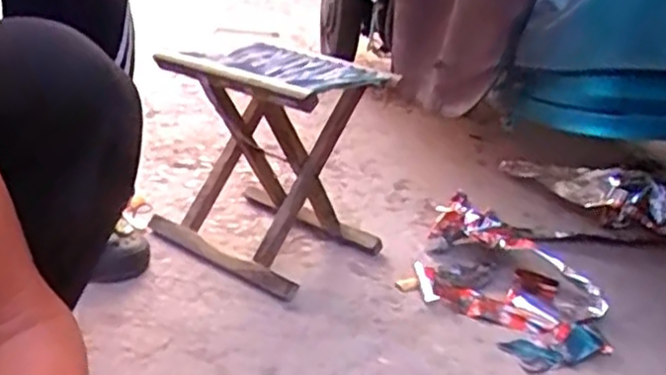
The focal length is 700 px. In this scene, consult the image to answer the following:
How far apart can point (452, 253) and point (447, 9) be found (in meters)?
0.45

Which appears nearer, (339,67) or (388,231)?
(339,67)

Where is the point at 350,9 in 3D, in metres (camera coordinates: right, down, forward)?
(0.064, -0.660, 2.607)

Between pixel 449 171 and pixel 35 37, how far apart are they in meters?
1.45

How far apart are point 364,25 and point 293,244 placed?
4.996ft

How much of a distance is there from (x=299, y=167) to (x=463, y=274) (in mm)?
341

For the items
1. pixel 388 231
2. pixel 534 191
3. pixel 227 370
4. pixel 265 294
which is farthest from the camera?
pixel 534 191

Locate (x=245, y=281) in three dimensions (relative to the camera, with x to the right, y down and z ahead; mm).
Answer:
(-130, 140, 1045)

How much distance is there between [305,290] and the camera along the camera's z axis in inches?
41.92

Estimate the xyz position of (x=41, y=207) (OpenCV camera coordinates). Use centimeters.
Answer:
(-17.0, 1.2, 40.9)

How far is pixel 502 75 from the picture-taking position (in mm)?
1205

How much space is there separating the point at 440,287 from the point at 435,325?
3.40 inches

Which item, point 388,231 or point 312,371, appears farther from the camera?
point 388,231

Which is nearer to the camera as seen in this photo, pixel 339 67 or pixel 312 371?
pixel 312 371

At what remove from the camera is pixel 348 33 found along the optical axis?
2.55 m

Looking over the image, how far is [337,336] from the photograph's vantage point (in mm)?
939

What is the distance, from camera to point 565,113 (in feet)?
3.88

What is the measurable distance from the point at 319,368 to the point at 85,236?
0.53 metres

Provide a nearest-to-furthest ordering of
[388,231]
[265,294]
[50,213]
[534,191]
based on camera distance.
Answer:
[50,213] < [265,294] < [388,231] < [534,191]

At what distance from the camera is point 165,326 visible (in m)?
0.93

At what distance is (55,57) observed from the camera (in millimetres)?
420

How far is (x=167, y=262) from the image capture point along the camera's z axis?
1078mm

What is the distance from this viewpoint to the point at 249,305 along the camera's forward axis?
1007 millimetres
